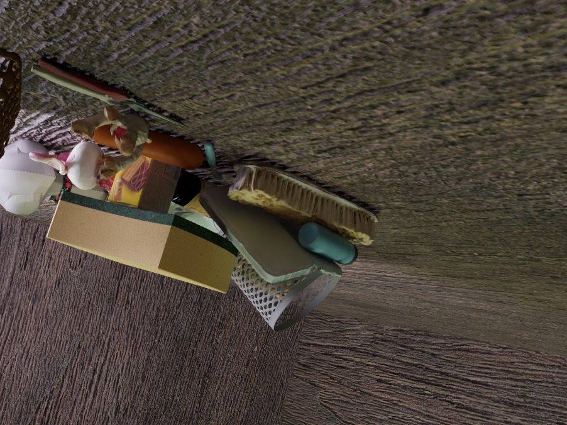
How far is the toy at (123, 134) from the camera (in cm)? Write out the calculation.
Edge pixels: (99, 172), (150, 141)
True size across the line of sight ≈ 7.7 cm
Apparent size = √((150 − 99)² + (172 − 141)²) = 60 px
Focal length ≈ 580 px
Distance from the camera = focal length × true size / apparent size = 580 × 7.7 / 60 = 74.4 cm
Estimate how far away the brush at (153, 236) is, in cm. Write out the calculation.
Edge pixels: (55, 213), (234, 265)
True size across the line of sight ≈ 28.9 cm
Apparent size = √((234 − 55)² + (265 − 213)²) = 186 px
Distance from the camera = focal length × true size / apparent size = 580 × 28.9 / 186 = 90.1 cm
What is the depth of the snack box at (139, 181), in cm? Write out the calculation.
Edge pixels: (114, 175), (173, 194)
True size across the line of sight ≈ 9.6 cm
Apparent size = √((173 − 114)² + (194 − 175)²) = 62 px
Distance from the camera = focal length × true size / apparent size = 580 × 9.6 / 62 = 89.8 cm
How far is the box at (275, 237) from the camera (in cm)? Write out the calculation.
Edge pixels: (202, 189), (339, 274)
True size across the line of sight ≈ 25.2 cm
Apparent size = √((339 − 202)² + (274 − 189)²) = 161 px
Distance from the camera = focal length × true size / apparent size = 580 × 25.2 / 161 = 90.8 cm
